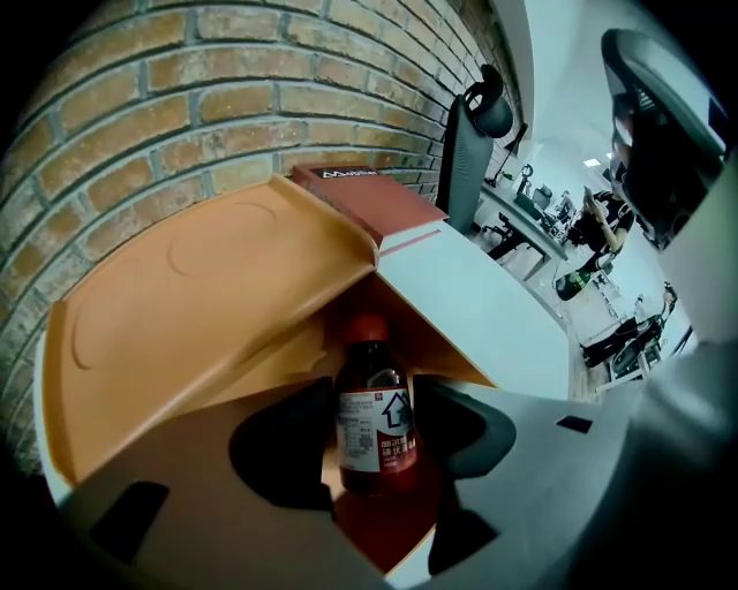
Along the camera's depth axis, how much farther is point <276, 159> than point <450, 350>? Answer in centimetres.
about 13.2 cm
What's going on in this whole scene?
A two-fingered gripper is reaching into an open orange-tan box on a white surface, with a small labelled bottle between its fingers. A brick wall curves behind it in the wide-angle view. Off to the right is a bright room with office chairs, desks and people.
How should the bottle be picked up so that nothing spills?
Grip it gently but firmly around the body and keep it upright as you lift.
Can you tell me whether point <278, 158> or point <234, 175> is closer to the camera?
point <234, 175>
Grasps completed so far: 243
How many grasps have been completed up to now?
243 grasps
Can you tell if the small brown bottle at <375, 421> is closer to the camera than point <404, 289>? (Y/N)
Y
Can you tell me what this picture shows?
A gripper's dark fingers are on either side of a small brown bottle with a red cap, in an open orange-tan box near a brick wall.
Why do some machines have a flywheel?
A flywheel stores rotational energy and helps keep the machine's speed steady.
